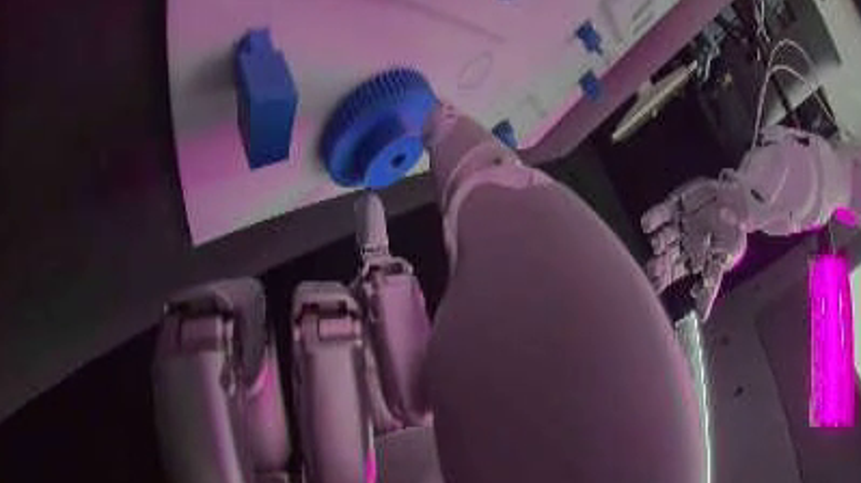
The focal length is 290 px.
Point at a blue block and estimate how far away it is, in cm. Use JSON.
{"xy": [268, 98], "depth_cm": 5.7}
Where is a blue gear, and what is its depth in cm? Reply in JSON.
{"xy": [372, 136], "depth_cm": 11.9}
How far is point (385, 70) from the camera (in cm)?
11.1
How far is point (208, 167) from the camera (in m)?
0.085
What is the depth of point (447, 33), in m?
0.115
